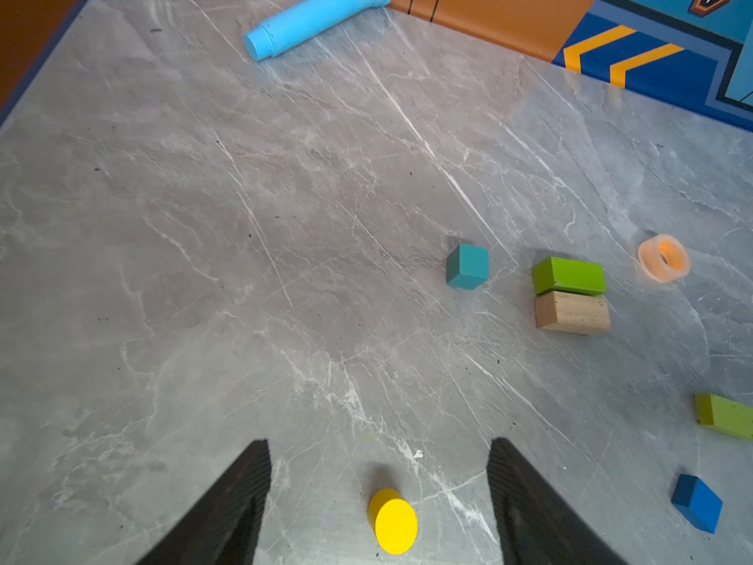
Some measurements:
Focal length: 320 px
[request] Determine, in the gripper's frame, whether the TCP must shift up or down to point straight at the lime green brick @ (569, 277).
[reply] down
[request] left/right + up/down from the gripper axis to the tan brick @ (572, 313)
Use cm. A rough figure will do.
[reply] 19 centimeters right; 8 centimeters down
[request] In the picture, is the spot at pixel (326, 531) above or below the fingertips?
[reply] below
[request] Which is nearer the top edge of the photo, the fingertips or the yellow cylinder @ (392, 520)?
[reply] the fingertips
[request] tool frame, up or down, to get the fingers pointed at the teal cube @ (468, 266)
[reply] down
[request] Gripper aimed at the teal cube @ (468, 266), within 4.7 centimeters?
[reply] no
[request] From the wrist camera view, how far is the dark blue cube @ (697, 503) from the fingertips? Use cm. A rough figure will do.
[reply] about 37 centimeters
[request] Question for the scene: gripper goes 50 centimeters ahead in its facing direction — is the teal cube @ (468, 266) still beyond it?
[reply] no
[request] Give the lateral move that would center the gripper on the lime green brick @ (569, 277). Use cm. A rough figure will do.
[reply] 19 centimeters right
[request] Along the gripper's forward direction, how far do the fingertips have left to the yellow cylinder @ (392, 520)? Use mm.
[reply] about 62 millimeters
